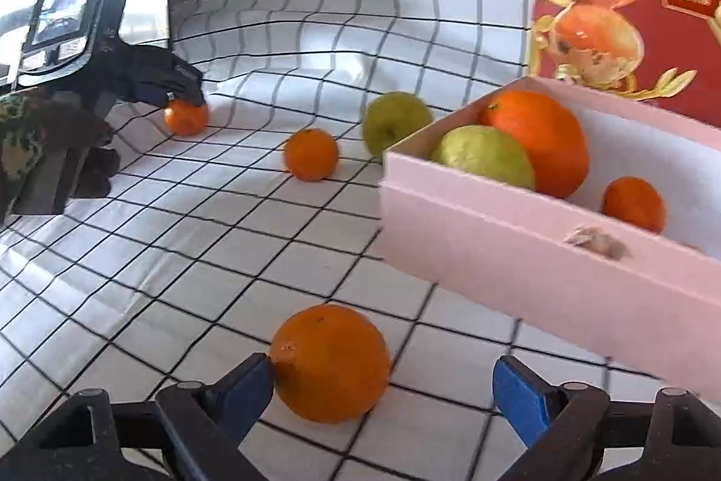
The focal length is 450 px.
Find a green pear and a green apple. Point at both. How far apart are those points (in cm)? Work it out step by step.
Green pear: pixel (483, 156), depth ≈ 21.3 cm
Green apple: pixel (397, 121), depth ≈ 31.5 cm
Gap in the image plane ≈ 6.3 cm
Depth gap = 31.5 - 21.3 = 10.2 cm
Total distance = √(gap in the image plane² + depth gap²) = √(6.3² + 10.2²) = 12.0 cm
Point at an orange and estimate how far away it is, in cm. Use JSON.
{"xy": [330, 362], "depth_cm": 15.1}
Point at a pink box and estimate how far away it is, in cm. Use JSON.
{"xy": [577, 259], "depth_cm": 17.5}
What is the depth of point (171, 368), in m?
0.196
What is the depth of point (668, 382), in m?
0.174
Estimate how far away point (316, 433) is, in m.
0.169
